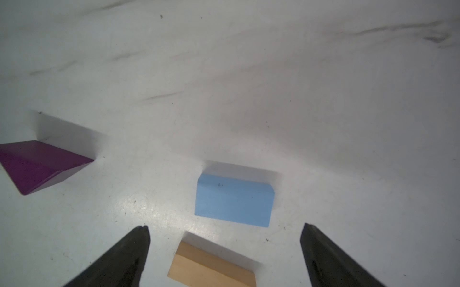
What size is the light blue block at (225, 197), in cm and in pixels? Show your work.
Real span ≈ 5.9 cm
Opposite edges: (196, 193), (272, 206)
Span in pixels = √((272 - 196)² + (206 - 193)²) = 77 px
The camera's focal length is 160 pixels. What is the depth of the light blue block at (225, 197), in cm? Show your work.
Distance from the camera = focal length × real span / span in pixels = 160 × 5.9 / 77 = 12.3 cm
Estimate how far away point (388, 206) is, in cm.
13.3
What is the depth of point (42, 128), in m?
0.141
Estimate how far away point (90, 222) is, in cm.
15.1
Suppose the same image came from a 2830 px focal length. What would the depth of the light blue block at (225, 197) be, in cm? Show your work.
Distance from the camera = focal length × real span / span in pixels = 2830 × 5.9 / 77 = 216.8 cm
